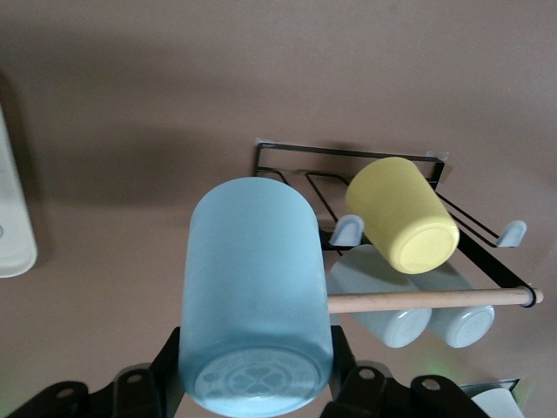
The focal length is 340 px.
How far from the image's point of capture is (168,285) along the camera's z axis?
422 millimetres

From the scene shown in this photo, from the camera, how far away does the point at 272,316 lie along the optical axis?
117mm

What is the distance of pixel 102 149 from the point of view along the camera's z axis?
32.5cm

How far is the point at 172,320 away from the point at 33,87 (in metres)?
0.309

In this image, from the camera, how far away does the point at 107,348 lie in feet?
1.479

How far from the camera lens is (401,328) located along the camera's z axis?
11.55 inches

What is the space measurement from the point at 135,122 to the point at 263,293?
0.264m

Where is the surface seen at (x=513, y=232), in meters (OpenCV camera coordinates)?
(0.188, 0.016, 0.271)

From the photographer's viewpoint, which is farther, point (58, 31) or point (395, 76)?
point (395, 76)

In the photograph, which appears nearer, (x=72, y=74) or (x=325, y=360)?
(x=325, y=360)

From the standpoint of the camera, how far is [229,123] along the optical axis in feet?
1.115

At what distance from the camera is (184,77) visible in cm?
31.1

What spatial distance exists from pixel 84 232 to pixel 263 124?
0.225 m

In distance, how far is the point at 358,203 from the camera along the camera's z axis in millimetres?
294

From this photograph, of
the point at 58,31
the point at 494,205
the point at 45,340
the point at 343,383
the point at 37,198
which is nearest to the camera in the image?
the point at 343,383

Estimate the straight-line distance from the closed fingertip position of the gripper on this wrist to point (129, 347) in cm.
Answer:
37.4

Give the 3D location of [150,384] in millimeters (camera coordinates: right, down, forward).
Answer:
(-43, 56, 109)

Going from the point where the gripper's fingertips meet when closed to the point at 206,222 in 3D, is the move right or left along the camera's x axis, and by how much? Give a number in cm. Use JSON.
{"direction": "left", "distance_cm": 2.5}

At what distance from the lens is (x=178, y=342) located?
14.0cm

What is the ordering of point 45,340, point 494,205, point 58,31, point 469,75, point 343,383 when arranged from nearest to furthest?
1. point 343,383
2. point 58,31
3. point 469,75
4. point 45,340
5. point 494,205

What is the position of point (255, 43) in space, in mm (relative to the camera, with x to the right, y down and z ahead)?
(-24, -156, 309)

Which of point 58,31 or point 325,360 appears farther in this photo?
point 58,31

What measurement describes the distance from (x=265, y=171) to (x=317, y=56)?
0.126 m

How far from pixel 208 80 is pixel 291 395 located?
28.0 cm

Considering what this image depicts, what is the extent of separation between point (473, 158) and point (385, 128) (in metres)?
0.138

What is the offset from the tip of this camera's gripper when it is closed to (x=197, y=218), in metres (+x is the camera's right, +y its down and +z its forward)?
(-0.033, -0.060, 0.008)

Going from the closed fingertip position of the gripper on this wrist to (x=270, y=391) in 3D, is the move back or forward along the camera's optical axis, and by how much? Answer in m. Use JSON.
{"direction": "back", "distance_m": 0.041}
